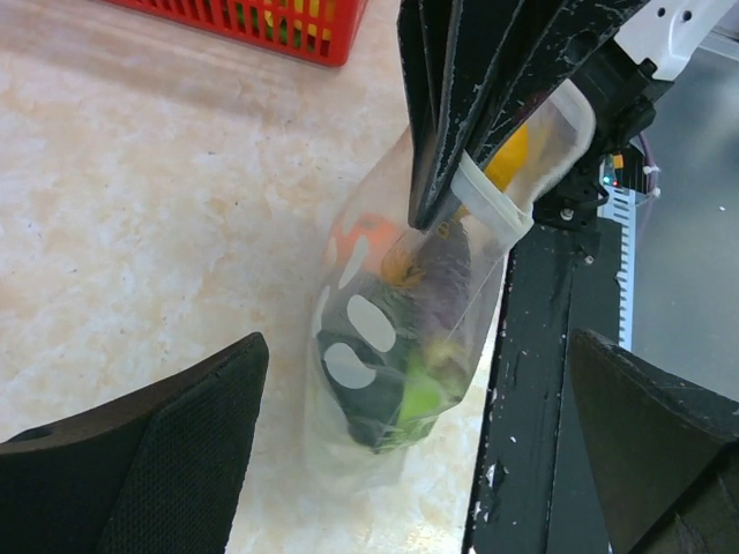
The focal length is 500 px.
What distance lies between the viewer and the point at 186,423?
9.7cm

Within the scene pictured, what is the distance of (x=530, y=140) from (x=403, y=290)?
0.08 meters

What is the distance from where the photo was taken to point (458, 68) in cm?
13.5

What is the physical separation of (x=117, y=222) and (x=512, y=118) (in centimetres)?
40.3

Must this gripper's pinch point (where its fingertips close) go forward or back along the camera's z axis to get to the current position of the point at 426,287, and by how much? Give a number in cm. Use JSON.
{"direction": "forward", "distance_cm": 4.6}

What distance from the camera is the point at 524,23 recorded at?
12.9 centimetres

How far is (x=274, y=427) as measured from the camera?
40.1 centimetres

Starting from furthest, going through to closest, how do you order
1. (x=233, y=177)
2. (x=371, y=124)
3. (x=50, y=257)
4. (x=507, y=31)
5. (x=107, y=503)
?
(x=371, y=124) > (x=233, y=177) > (x=50, y=257) > (x=507, y=31) > (x=107, y=503)

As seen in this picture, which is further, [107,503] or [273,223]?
[273,223]

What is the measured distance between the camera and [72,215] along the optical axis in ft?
1.48

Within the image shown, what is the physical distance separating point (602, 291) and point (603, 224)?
0.08 meters

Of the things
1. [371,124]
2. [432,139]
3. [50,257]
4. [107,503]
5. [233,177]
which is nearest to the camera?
[107,503]

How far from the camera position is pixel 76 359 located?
40.6 centimetres

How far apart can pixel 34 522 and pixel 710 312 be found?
572mm

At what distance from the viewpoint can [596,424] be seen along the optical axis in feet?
0.39

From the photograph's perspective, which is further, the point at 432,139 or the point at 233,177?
the point at 233,177

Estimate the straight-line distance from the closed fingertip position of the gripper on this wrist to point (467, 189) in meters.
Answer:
0.05

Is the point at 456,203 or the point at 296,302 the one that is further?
the point at 296,302

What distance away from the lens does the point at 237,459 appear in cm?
12.4

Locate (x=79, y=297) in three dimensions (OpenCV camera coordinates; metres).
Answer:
(-0.232, 0.016, 0.425)

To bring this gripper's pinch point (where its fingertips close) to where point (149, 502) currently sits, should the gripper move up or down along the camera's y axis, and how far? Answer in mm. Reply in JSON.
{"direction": "down", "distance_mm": 18}

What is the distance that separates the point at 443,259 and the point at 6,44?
0.54 metres

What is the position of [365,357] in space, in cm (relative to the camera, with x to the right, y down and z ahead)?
(-0.1, 3.8, 24.0)

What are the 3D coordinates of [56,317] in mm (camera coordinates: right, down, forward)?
(-245, 32, 416)

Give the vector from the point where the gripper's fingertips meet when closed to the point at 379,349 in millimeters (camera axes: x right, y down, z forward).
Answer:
(-10, 14, 82)

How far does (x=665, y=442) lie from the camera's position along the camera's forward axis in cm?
8.4

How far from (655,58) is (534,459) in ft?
1.13
